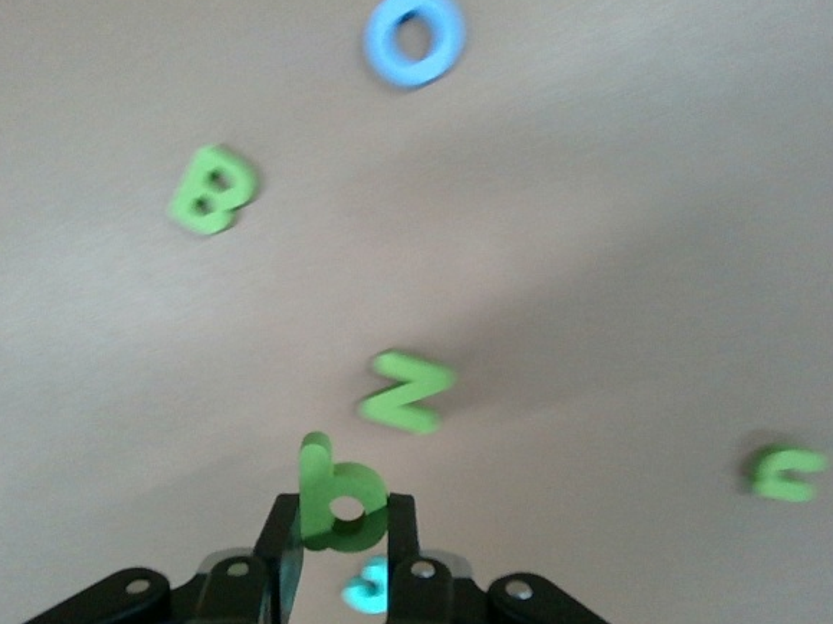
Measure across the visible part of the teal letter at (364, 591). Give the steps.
Actual size ≈ 2.1 cm
Edges: (364, 565), (364, 613)
Size in pixels = 613 - 565 = 48 px
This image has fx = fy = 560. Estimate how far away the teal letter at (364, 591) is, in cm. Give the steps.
Depth = focal length · actual size / size in pixels = 560 · 2.1 / 48 = 24.5 cm
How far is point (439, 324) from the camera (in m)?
0.233
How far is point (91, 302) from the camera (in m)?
0.231
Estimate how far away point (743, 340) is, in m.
0.235
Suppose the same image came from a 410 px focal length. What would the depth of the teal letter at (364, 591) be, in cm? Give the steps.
Depth = focal length · actual size / size in pixels = 410 · 2.1 / 48 = 17.9 cm
